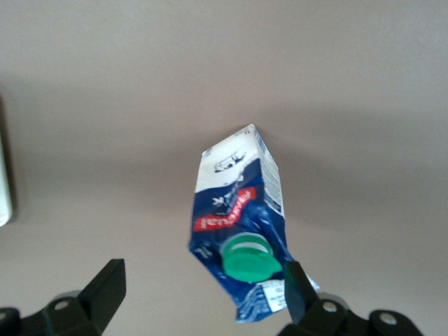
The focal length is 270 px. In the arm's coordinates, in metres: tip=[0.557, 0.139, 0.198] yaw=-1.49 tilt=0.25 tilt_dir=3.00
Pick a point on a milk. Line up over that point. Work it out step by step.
Milk: at (242, 237)
Going straight down, the gripper lands at: (208, 265)
Offset right in the image ≈ 0.021 m
Offset up in the image ≈ 0.022 m
Image right, in the arm's axes = (cos(yaw), sin(yaw)) = (cos(-1.49), sin(-1.49)) = (0.081, -0.997)
Image up, in the arm's axes = (-sin(yaw), cos(yaw)) = (0.997, 0.081)
Move = offset right × image right + offset up × image up = 0.021 × (0.081, -0.997) + 0.022 × (0.997, 0.081) = (0.024, -0.019) m
New position = tip + move = (0.557, 0.139) + (0.024, -0.019) = (0.581, 0.120) m
Distance to move = √(0.024² + (-0.019)²) = 0.031 m
Lined up before moving (within 0.02 m)? 0.031 ≥ 0.02, so no
